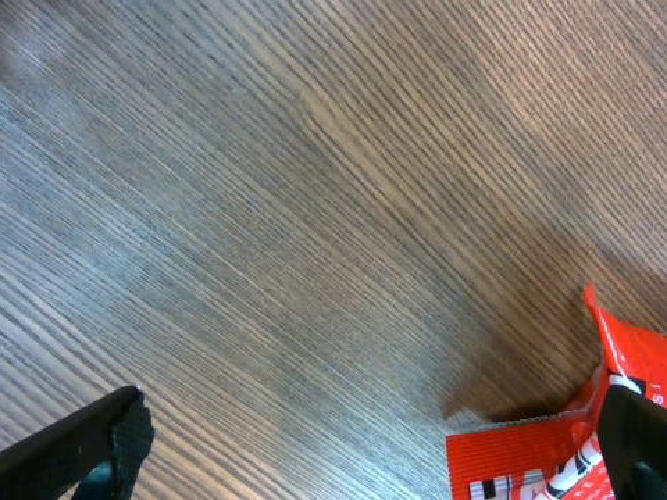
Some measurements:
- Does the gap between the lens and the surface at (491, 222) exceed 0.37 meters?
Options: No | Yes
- No
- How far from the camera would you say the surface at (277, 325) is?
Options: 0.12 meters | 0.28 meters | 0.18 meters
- 0.18 meters
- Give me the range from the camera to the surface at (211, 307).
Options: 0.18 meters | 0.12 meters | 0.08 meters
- 0.18 meters
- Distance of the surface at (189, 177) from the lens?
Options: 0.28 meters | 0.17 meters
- 0.17 meters
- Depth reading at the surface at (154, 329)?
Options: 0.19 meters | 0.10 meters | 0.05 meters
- 0.19 meters
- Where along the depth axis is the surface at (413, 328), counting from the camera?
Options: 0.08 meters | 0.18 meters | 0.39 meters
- 0.18 meters
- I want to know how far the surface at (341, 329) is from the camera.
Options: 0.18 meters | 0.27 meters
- 0.18 meters
